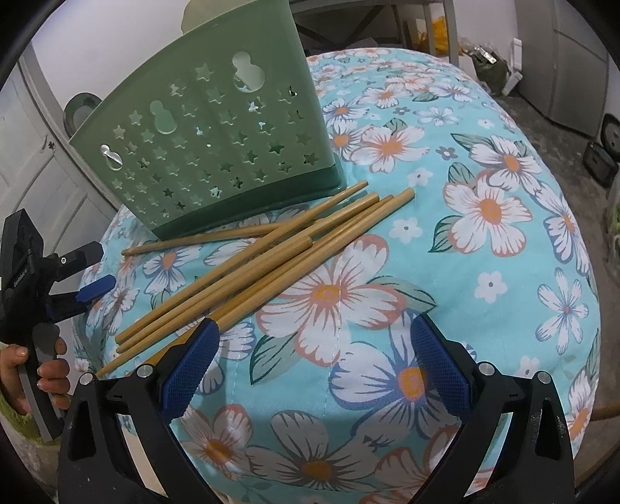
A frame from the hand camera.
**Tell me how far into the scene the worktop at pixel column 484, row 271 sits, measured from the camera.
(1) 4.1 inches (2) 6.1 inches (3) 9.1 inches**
1

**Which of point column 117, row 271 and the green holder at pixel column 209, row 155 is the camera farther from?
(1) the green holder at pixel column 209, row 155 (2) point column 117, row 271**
2

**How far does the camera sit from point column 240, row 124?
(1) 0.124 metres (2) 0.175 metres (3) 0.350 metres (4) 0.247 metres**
1

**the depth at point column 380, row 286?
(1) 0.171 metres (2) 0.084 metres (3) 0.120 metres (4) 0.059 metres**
3

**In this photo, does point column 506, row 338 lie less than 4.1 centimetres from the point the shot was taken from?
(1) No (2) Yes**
1

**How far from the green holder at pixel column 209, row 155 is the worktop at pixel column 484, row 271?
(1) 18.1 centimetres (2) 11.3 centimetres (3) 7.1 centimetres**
1

